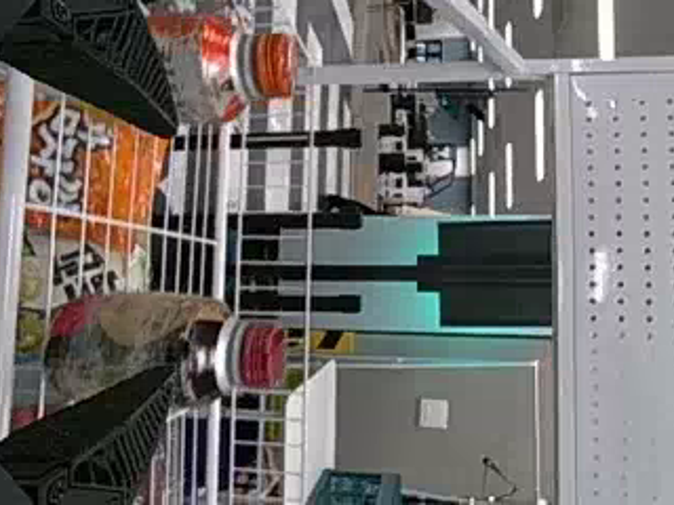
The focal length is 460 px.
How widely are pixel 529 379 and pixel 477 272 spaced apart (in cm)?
93.9

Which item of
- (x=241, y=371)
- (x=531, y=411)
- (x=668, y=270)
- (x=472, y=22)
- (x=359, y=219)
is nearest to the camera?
(x=241, y=371)

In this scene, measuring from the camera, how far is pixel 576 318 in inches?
16.46

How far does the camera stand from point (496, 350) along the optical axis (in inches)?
80.11

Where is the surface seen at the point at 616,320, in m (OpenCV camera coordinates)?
(0.261, 0.064, 0.412)

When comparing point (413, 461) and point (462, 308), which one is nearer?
point (462, 308)

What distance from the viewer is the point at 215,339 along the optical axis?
24.7cm

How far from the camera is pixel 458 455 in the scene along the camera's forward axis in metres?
2.019

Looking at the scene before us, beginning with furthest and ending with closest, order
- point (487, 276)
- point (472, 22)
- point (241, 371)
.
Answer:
point (487, 276) > point (472, 22) > point (241, 371)

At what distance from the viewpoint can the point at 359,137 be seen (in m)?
1.696

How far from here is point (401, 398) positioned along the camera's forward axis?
6.909 ft

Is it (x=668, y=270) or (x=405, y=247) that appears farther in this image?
(x=405, y=247)

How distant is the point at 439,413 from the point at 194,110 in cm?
203.2

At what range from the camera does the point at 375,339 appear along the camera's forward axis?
2164mm

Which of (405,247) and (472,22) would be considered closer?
(472,22)

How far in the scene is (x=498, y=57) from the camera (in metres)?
0.417

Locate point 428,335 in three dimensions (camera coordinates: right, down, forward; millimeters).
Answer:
(433, 391, 2131)

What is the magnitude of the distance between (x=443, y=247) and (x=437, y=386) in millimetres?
899

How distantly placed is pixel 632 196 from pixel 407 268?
0.969 meters

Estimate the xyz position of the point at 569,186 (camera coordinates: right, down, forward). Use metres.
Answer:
(0.224, -0.064, 0.427)

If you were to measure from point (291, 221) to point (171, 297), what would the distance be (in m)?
1.479

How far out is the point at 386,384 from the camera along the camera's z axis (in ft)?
6.992

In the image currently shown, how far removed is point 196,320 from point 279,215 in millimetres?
1522
